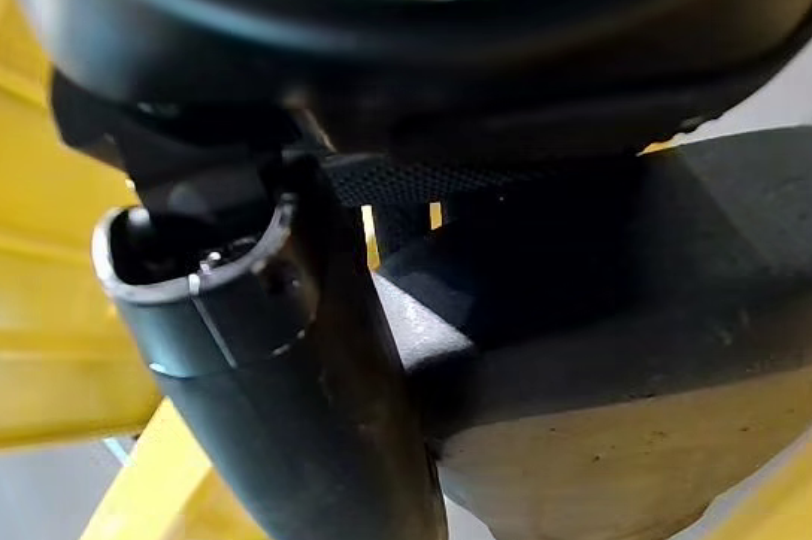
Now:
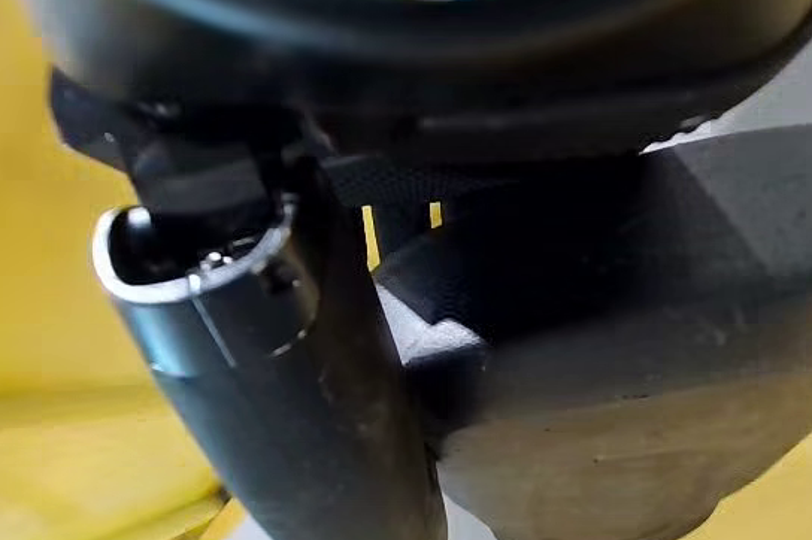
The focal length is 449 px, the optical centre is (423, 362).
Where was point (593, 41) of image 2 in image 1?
on the gripper
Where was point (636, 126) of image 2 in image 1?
on the gripper
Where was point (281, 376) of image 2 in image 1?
on the gripper
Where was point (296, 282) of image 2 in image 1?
on the gripper
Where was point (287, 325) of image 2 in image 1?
on the gripper
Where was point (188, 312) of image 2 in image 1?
on the gripper
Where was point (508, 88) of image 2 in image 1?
on the gripper
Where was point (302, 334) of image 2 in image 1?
on the gripper
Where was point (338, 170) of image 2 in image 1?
on the gripper
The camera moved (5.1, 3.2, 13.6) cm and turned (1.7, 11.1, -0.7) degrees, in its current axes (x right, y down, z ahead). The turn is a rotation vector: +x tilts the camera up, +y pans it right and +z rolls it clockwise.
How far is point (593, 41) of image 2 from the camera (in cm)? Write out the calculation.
In image 1: it moves with the camera, so can't triangulate
Depth ≈ 4.5 cm
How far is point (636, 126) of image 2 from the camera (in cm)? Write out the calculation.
In image 1: it moves with the camera, so can't triangulate
Depth ≈ 5.3 cm
